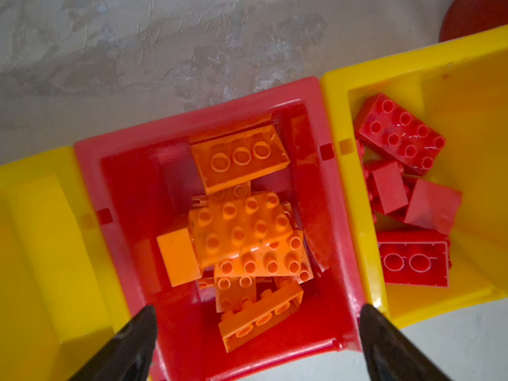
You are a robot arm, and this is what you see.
> If objects in the photo were listed from top to bottom, which of the orange lego at (236, 158) or the orange brick at (238, 225) would come earlier?
the orange lego
> If fog creeps into the image from the top edge, which of the orange brick at (238, 225) or the orange lego at (236, 158) is swallowed first?
the orange lego
